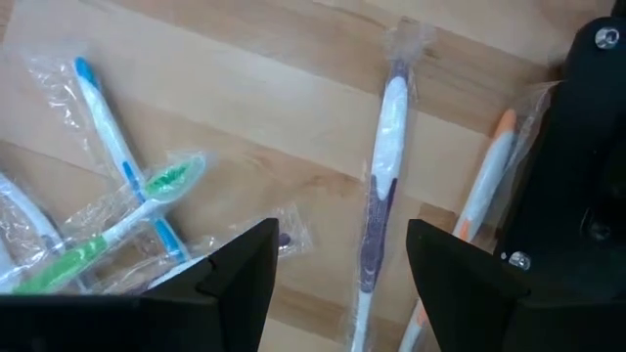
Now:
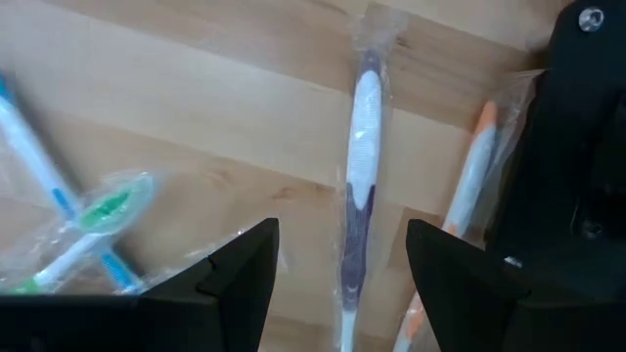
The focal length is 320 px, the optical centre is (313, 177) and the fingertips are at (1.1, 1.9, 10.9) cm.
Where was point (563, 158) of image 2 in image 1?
[575, 164]
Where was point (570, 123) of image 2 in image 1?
[583, 132]
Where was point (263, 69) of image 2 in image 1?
[305, 71]
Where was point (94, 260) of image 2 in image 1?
[149, 225]
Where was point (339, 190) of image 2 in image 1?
[364, 181]
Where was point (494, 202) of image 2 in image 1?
[506, 203]
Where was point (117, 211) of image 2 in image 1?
[176, 182]
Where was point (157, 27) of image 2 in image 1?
[216, 31]
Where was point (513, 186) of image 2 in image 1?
[524, 187]
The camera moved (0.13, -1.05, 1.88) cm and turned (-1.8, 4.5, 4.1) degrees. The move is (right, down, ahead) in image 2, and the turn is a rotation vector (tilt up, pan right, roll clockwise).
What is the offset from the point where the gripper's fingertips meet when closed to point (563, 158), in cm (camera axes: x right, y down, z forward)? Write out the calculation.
Same point in image 1: (575, 164)
Lens distortion: small
Corrected for the turn = (575, 164) rotated by (1.8, -4.5, -4.1) degrees = (534, 138)
Disparity in x = 534 − 563 = -29 px
Pixels from centre = 534 − 313 = 221 px
Depth = (focal length × move right − pixels from centre × move ahead) ÷ disparity = (320 × 0.13 − 221 × 1.88) ÷ (-29) = (41.6 − 415.48) ÷ (-29) = -373.88 ÷ (-29) = 12.9 cm
Right of the camera ≈ 10.3 cm
Down from the camera ≈ -0.8 cm
From the fingertips = (right, down, depth) − fingertips = (10.3, -0.8, 12.9) − (1.1, 1.9, 10.9) = (9.2, -2.7, 2.0) cm
Would the fingertips close on that exact spot? no
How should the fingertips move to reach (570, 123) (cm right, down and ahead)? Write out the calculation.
Same point in image 1: (583, 132)
Lens distortion: small
Corrected for the turn = (583, 132) rotated by (1.8, -4.5, -4.1) degrees = (540, 107)
Disparity in x = 540 − 570 = -30 px
Pixels from centre = 540 − 313 = 227 px
Depth = (focal length × move right − pixels from centre × move ahead) ÷ disparity = (320 × 0.13 − 227 × 1.88) ÷ (-30) = (41.6 − 426.76) ÷ (-30) = -385.16 ÷ (-30) = 12.8 cm
Right of the camera ≈ 10.5 cm
Down from the camera ≈ -2.2 cm
From the fingertips = (right, down, depth) − fingertips = (10.5, -2.2, 12.8) − (1.1, 1.9, 10.9) = (9.4, -4.1, 1.9) cm
Would the fingertips close on that exact spot? no
